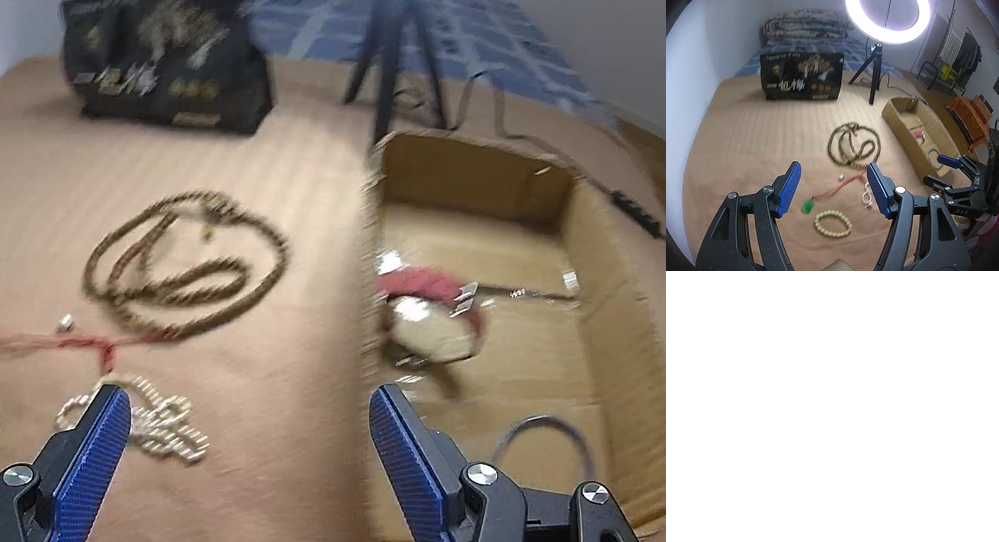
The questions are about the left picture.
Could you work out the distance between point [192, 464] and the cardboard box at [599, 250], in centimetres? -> 28.9 cm
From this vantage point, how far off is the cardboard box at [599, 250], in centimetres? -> 25.3 cm
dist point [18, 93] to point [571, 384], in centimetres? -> 71.9 cm
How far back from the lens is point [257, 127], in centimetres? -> 38.9 cm
